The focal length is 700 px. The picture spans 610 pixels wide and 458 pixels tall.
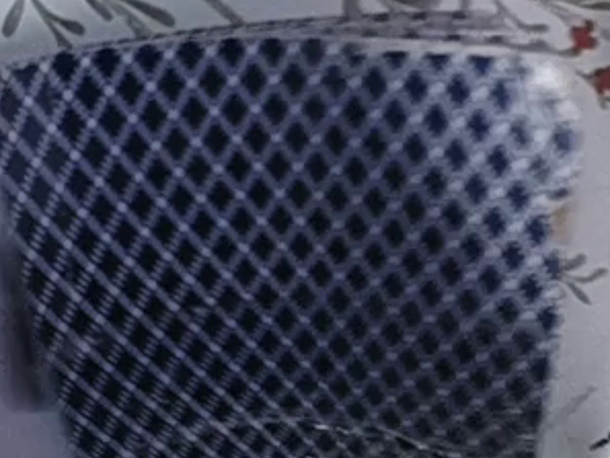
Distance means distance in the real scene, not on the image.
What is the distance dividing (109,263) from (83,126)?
0.016m

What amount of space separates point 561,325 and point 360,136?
0.144 ft

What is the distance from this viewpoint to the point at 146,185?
7.3 centimetres

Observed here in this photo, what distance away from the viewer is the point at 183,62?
0.227 ft

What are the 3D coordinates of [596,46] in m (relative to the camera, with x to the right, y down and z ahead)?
(0.036, -0.022, 0.078)

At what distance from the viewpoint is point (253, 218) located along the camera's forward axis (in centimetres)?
7.5

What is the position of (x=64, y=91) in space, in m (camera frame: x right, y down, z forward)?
(-0.025, -0.014, 0.070)

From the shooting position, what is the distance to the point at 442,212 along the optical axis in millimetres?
73

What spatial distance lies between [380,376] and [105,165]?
4.0 cm

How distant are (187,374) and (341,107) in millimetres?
36

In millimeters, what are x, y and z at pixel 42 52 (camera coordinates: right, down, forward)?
(-31, -20, 77)

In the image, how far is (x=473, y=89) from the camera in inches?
2.69

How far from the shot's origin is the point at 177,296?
0.078 metres

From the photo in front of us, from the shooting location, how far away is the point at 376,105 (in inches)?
2.77

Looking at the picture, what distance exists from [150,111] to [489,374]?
4.8 centimetres

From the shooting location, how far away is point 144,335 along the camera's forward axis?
0.261ft

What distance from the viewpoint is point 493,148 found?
0.070 meters

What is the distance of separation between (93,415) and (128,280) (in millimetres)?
20
